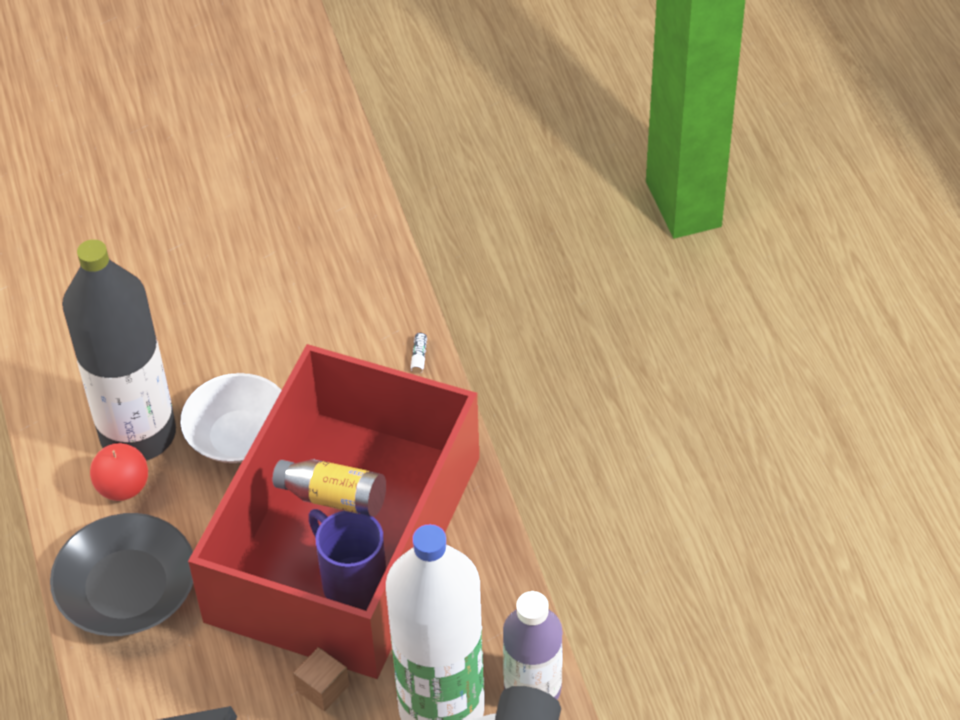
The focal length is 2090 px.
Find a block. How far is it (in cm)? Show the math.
Pixel: (321, 679)
Edges: (303, 663), (339, 695)
Span in the image = sqrt((339 - 303)**2 + (695 - 663)**2) = 48 px
True span ~ 5.0 cm
Depth = focal length * true span / span in the image = 2090 * 5.0 / 48 = 217.7 cm
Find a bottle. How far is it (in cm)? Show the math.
Pixel: (436, 631)
Edges: (390, 624), (480, 621)
Span in the image = sqrt((480 - 390)**2 + (624 - 621)**2) = 90 px
True span ~ 8.5 cm
Depth = focal length * true span / span in the image = 2090 * 8.5 / 90 = 197.4 cm
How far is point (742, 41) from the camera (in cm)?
384.3
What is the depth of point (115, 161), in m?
2.64
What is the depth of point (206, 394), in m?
2.37
